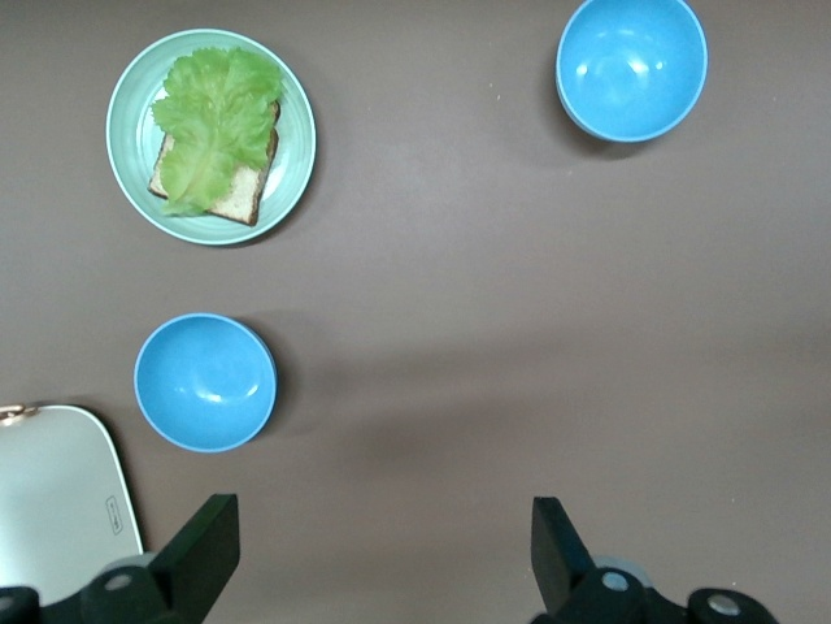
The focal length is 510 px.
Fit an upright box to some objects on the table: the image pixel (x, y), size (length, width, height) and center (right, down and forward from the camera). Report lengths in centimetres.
1. light green plate: [133, 139], [19.6, 19.5, 2.4], [-19.5, -16.5, 48.9] cm
2. blue bowl: [207, 382], [13.2, 12.2, 4.9], [-20.3, 6.7, 50.1] cm

